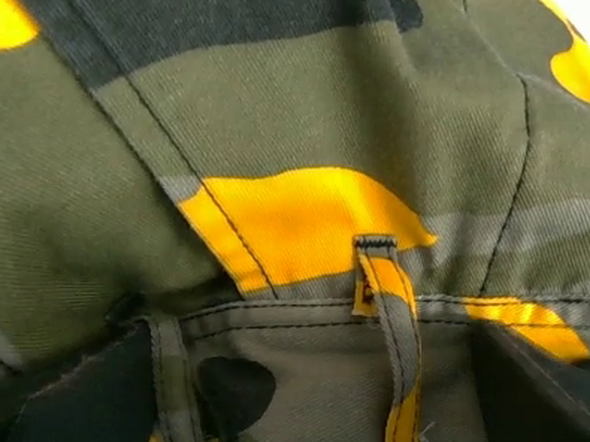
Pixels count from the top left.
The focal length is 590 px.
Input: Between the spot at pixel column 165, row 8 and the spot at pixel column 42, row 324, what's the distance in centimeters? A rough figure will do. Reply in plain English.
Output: approx 7 centimetres
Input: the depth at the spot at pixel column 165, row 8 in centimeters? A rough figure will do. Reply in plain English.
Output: 12 centimetres, roughly.
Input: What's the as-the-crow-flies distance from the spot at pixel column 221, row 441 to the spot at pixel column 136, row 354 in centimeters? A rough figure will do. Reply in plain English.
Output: 3 centimetres or so.
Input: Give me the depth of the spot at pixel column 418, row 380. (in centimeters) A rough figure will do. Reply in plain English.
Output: Roughly 13 centimetres from the viewpoint.
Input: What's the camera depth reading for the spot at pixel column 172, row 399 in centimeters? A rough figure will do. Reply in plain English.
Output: Somewhere near 13 centimetres.
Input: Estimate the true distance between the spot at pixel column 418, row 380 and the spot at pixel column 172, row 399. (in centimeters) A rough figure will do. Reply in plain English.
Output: I'd say 6 centimetres.
